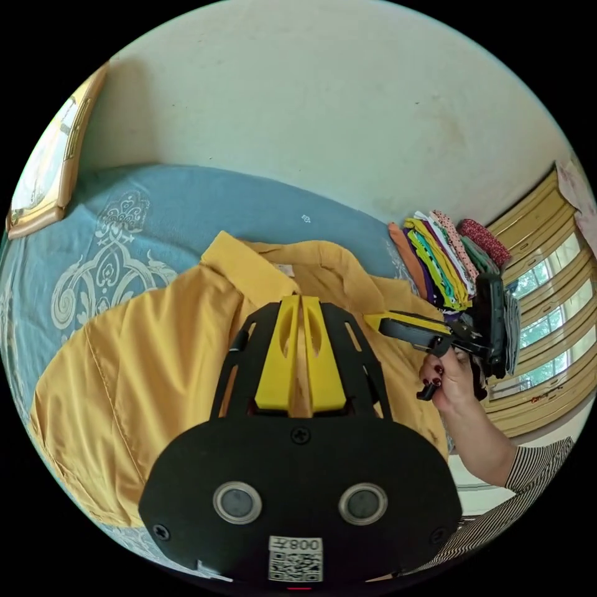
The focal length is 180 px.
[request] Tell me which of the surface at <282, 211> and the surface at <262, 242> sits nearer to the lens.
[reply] The surface at <262, 242>
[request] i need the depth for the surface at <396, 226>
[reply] About 0.625 metres
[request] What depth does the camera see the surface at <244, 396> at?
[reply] About 0.063 metres
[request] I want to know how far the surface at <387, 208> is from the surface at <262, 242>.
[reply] About 0.619 metres
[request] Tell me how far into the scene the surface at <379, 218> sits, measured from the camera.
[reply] About 0.671 metres
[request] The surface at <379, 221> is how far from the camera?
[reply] About 0.670 metres
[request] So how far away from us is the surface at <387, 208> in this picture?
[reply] About 0.622 metres
